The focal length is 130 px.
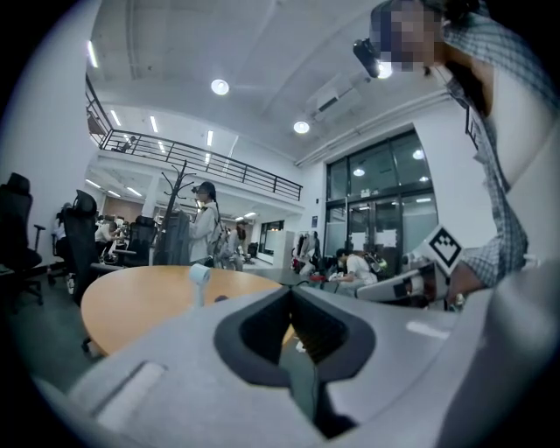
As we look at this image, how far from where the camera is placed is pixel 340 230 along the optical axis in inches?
153.44

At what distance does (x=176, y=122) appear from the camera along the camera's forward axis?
321.0 centimetres

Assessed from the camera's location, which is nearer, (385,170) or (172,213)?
(172,213)

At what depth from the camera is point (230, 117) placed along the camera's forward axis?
3.45 m

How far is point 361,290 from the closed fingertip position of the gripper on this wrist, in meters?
0.14

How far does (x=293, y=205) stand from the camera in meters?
4.77

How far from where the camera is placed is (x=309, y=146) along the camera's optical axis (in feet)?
15.71

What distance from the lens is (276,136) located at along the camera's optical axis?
4396mm

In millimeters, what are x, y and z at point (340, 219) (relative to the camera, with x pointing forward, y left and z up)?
(3987, -1820, 116)

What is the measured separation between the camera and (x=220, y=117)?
3.33 metres

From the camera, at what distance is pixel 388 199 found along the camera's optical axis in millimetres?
2802

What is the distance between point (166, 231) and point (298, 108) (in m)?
4.67

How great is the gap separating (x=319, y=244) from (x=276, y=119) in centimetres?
448.7

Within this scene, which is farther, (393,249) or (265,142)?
(265,142)

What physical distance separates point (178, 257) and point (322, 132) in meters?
5.16

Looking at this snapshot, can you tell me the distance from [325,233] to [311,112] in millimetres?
3976

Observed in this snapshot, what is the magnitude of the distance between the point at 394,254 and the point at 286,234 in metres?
3.46

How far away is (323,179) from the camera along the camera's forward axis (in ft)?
14.61

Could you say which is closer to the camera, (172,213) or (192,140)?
(172,213)

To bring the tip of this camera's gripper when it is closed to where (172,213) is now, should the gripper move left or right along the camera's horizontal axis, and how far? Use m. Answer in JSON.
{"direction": "left", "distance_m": 1.072}

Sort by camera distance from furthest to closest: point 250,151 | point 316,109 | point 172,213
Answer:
point 250,151, point 316,109, point 172,213

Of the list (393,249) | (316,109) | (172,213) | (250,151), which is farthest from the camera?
(250,151)

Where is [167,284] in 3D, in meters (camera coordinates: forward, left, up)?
(0.486, 0.568, -0.305)

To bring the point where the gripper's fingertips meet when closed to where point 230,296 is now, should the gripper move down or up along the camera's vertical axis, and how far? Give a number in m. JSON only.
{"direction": "down", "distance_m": 0.295}

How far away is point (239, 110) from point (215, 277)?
490.8 centimetres

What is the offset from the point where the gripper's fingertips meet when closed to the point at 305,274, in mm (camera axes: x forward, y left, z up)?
(3687, -666, -1506)

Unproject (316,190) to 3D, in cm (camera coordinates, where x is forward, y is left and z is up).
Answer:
(460.6, -118.5, 117.9)
